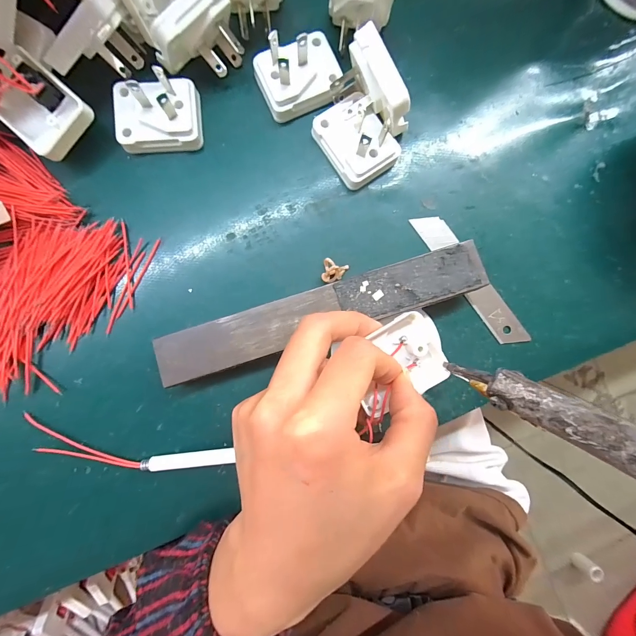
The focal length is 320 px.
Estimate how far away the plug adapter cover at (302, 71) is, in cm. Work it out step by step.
Opposite edges: (273, 30), (311, 112)
Physical size ≈ 5.2 cm
Size in the image = sqrt((311 - 273)^2 + (112 - 30)^2) = 90 px
Distance from the camera = focal length * physical size / size in the image = 320 * 5.2 / 90 = 18.5 cm
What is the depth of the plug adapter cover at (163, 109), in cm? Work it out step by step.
Opposite edges: (113, 109), (201, 109)
Physical size ≈ 5.1 cm
Size in the image = 201 - 113 = 88 px
Distance from the camera = focal length * physical size / size in the image = 320 * 5.1 / 88 = 18.5 cm
